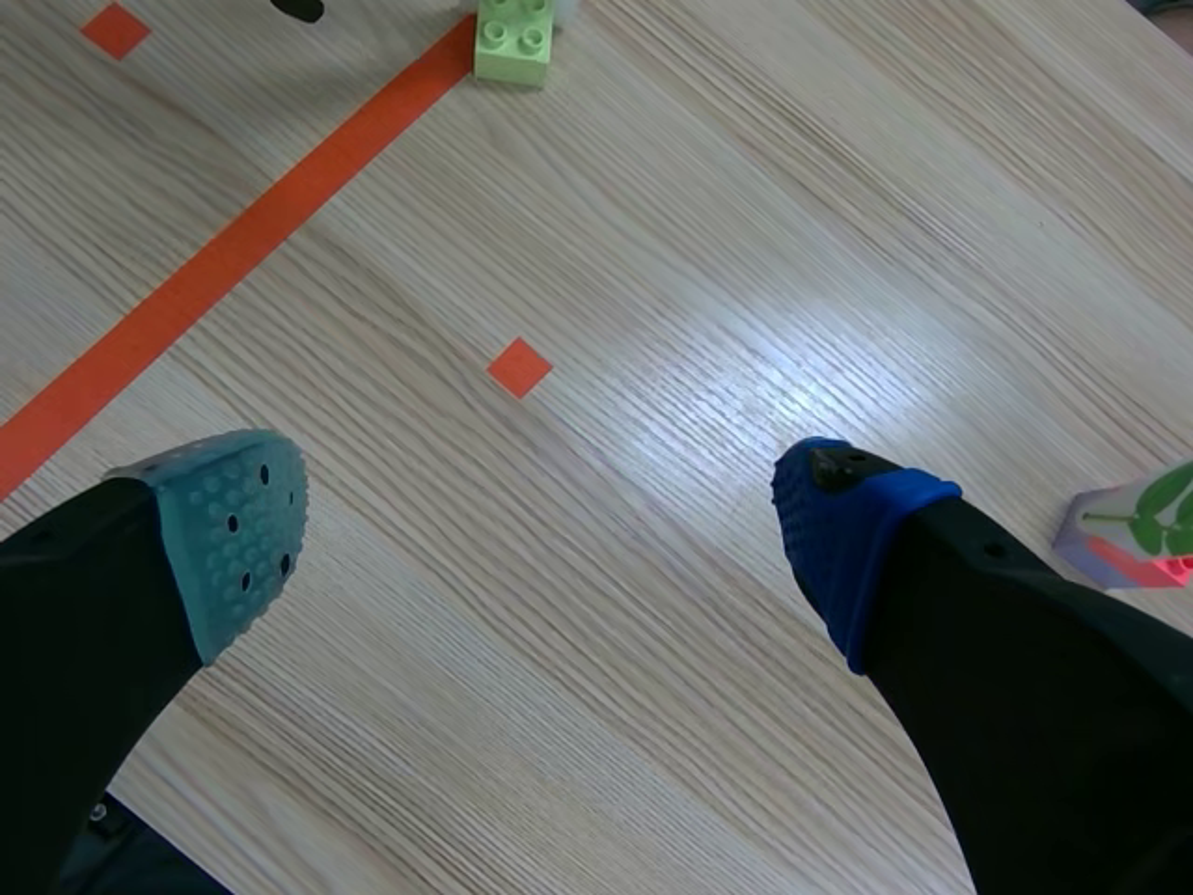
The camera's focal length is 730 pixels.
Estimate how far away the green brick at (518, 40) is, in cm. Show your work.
True size: about 3.2 cm
Edges: (476, 37), (548, 43)
Size in the image = sqrt((548 - 476)^2 + (43 - 37)^2) = 72 px
Depth = focal length * true size / size in the image = 730 * 3.2 / 72 = 32.4 cm
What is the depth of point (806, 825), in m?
0.288
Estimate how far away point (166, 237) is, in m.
0.291
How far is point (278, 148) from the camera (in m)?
0.308
